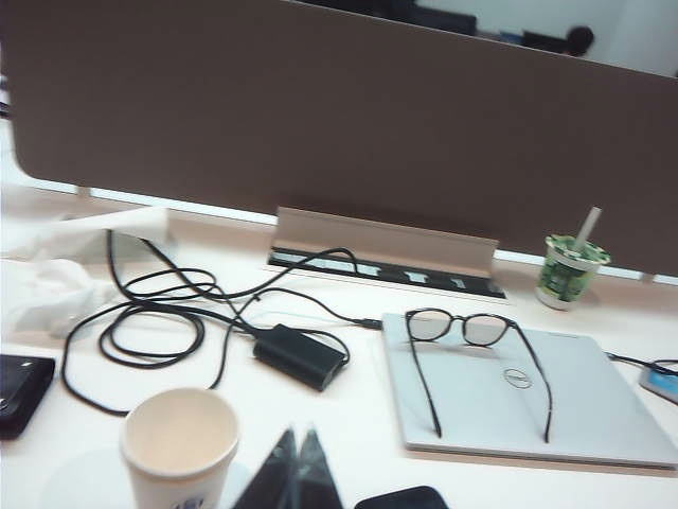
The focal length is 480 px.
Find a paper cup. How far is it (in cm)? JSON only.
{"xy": [179, 445], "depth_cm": 34.6}
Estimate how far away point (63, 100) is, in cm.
71.1
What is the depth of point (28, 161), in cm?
76.6
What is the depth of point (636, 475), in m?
0.478
